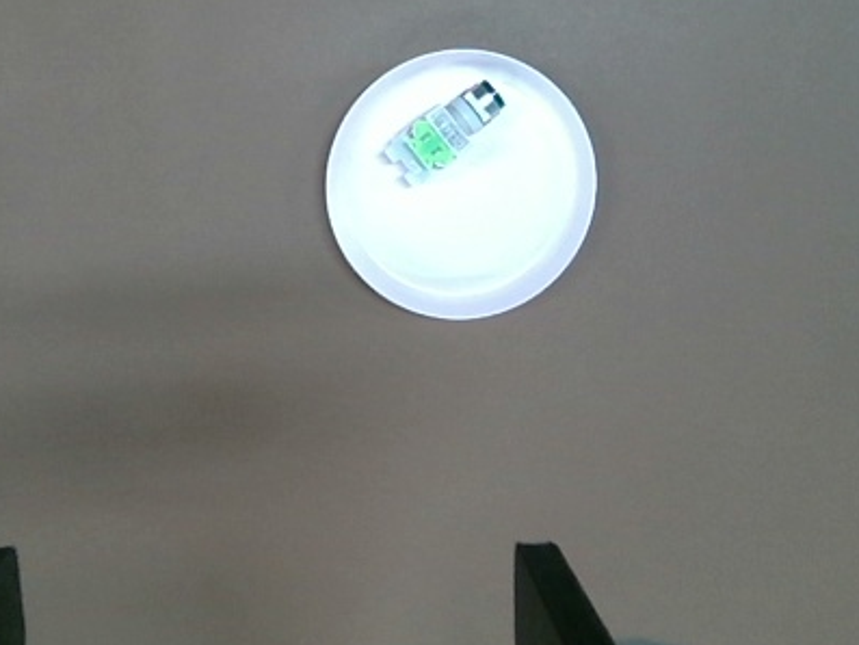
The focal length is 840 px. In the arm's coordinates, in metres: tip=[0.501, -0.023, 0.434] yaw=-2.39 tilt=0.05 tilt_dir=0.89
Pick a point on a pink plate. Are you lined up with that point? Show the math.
Pink plate: pixel (464, 256)
Where the gripper would land: (333, 264)
Offset right in the picture ~ 0.092 m
Offset up in the picture ~ 0.006 m
Picture right, in the arm's axes = (cos(yaw), sin(yaw)) = (cos(-2.39), sin(-2.39)) = (-0.731, -0.683)
Picture up, in the arm's axes = (-sin(yaw), cos(yaw)) = (0.683, -0.731)
Move = offset right * picture right + offset up * picture up = 0.092 * (-0.731, -0.683) + 0.006 * (0.683, -0.731) = (-0.063, -0.067) m
Target = tip + move = (0.501, -0.023) + (-0.063, -0.067) = (0.438, -0.090) m
Length of the move = sqrt((-0.063)**2 + (-0.067)**2) = 0.092 m
Lined up (within 0.02 m)? 0.092 >= 0.02, so no
